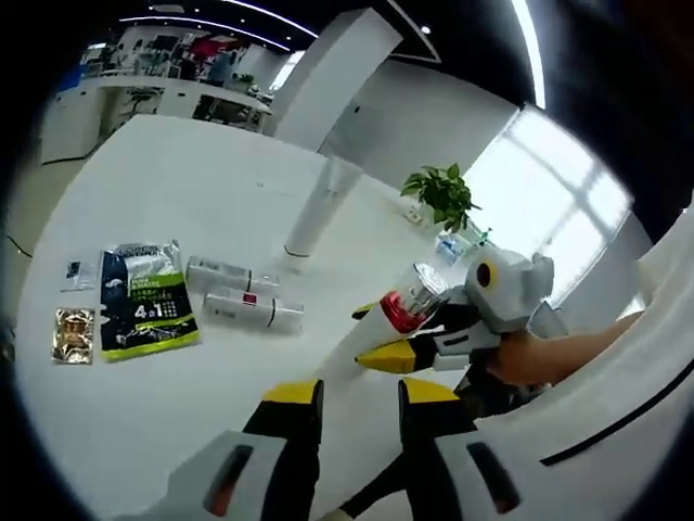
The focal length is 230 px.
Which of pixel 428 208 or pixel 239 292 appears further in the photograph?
pixel 428 208

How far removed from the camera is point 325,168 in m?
0.259

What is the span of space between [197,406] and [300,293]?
0.217 metres

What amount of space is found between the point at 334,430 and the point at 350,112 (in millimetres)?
3923

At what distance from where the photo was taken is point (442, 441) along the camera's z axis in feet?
0.184

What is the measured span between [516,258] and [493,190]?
2.445m

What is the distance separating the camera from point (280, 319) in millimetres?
254

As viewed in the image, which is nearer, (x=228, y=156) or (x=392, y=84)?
(x=228, y=156)

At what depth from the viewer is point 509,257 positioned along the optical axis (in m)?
0.178

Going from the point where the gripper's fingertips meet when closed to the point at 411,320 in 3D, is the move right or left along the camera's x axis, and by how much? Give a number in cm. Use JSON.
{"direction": "right", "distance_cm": 4.7}

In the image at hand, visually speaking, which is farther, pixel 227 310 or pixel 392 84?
pixel 392 84

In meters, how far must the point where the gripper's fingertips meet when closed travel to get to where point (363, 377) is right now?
0.181

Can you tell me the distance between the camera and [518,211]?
6.189 ft

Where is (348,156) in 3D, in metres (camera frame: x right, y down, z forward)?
(-0.130, -1.760, 3.096)

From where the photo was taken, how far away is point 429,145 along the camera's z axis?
2.384 m

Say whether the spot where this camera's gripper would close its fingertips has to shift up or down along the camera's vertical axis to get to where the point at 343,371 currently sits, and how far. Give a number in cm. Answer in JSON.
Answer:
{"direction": "down", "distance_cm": 5.5}

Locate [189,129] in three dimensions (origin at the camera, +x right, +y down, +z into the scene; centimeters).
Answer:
(-57.4, -49.6, 50.1)

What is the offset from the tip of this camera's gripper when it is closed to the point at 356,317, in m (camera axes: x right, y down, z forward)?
(0.001, -0.005, 0.121)

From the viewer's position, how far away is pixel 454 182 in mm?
1060

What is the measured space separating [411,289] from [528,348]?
15.2 cm

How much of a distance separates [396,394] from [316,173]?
2.632 ft

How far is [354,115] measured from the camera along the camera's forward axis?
9.727ft

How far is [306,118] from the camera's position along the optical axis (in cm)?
223.9

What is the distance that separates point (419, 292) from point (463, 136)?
2.809 meters

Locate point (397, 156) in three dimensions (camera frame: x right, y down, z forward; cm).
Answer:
(51.9, -153.0, 265.9)

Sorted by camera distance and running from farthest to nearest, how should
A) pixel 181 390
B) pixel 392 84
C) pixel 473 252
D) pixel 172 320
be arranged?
pixel 392 84
pixel 473 252
pixel 172 320
pixel 181 390

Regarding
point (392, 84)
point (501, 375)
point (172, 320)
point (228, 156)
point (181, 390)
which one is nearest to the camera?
point (181, 390)
